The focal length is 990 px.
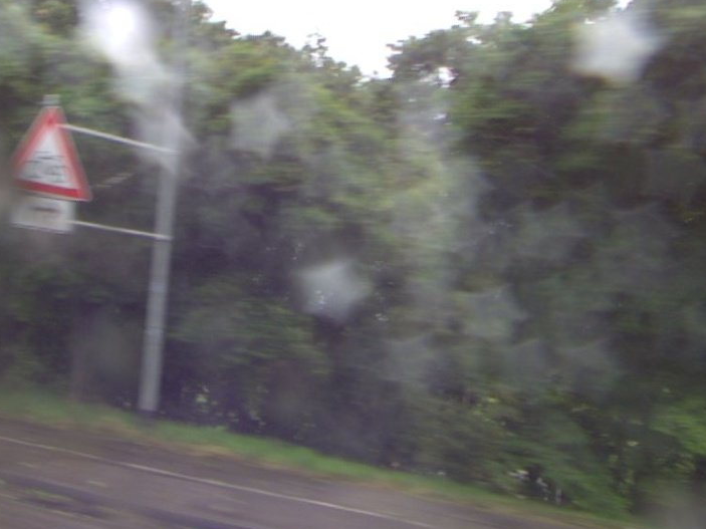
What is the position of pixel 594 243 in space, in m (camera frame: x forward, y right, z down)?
(10.93, 2.49, -0.19)

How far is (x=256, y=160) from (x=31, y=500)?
622 centimetres

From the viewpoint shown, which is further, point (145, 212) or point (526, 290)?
point (145, 212)

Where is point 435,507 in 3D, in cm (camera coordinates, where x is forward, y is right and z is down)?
(1036, 84, 244)

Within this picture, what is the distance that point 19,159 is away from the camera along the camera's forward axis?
11439 millimetres

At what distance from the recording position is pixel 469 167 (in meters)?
11.7

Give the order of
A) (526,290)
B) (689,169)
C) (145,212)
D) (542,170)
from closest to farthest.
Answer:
(689,169)
(542,170)
(526,290)
(145,212)

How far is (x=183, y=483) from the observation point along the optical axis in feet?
32.2

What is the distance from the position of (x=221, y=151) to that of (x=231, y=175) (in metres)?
0.34

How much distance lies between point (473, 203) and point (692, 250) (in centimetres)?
235

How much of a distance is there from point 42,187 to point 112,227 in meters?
2.15

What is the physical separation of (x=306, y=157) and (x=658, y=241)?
4.93m

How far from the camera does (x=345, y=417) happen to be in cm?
2106

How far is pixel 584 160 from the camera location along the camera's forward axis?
10200mm

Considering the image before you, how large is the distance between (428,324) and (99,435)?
6820mm

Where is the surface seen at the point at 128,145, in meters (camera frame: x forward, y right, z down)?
(14.12, -3.24, -1.65)

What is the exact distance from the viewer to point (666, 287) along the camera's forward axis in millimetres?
10634

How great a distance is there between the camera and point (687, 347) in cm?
1136

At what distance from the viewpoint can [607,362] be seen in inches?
444

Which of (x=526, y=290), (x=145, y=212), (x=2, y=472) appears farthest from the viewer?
(x=145, y=212)

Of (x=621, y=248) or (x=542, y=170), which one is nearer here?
(x=621, y=248)

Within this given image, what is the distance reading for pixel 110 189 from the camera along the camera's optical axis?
1501 cm

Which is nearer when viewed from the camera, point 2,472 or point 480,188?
point 2,472
